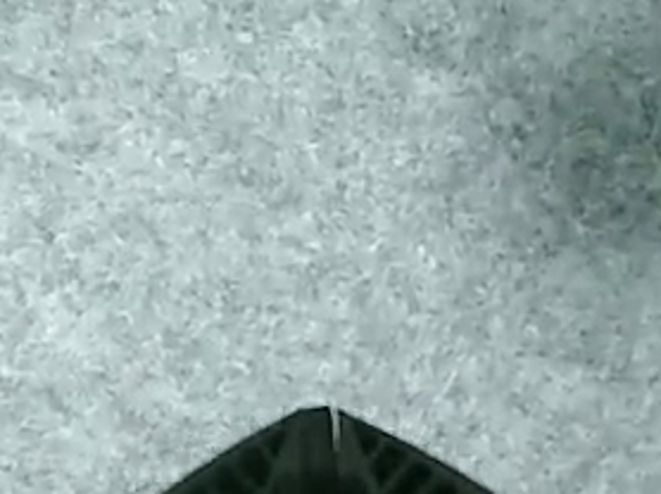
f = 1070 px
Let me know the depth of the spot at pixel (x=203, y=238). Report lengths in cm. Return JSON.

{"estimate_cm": 19}

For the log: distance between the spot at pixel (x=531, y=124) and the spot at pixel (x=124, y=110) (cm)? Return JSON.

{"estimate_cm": 7}

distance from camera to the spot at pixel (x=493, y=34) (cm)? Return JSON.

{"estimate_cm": 17}

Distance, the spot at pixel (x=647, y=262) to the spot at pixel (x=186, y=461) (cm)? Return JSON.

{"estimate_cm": 9}

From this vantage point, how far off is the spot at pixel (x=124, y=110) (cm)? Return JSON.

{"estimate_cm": 18}

